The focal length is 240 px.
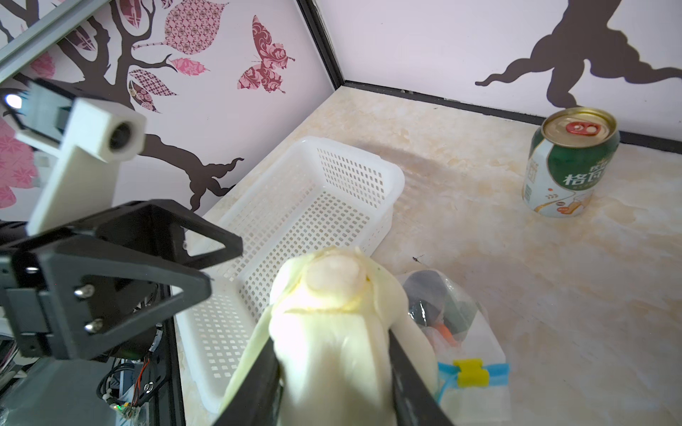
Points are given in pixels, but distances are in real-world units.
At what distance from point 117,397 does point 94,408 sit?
0.181 ft

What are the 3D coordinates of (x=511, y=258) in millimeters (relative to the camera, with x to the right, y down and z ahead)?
(226, 66, 298)

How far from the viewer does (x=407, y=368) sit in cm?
6.9

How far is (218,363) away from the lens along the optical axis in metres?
0.303

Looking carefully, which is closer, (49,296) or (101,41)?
(49,296)

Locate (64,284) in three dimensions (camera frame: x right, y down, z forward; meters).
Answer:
(-0.142, 0.041, 0.127)

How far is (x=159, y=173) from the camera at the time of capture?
2.136 ft

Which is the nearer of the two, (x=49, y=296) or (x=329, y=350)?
(x=329, y=350)

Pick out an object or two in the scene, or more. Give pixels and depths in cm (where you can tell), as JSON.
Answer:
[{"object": "green-and-white can", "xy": [568, 166], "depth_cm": 24.0}, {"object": "yellow slider", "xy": [469, 370]}, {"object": "blue zipper", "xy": [494, 368]}, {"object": "clear zip-top bag", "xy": [469, 332]}]

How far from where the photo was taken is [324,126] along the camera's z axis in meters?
0.673

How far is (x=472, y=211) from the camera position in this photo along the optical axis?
0.354m

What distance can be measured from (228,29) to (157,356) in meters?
0.699

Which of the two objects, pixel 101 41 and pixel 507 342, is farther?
pixel 101 41

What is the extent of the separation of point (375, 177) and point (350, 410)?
0.319 metres

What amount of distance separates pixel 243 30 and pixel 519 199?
0.704 metres

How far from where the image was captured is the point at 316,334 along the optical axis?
6.8cm

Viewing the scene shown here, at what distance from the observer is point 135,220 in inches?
7.23

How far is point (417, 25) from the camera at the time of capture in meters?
0.484
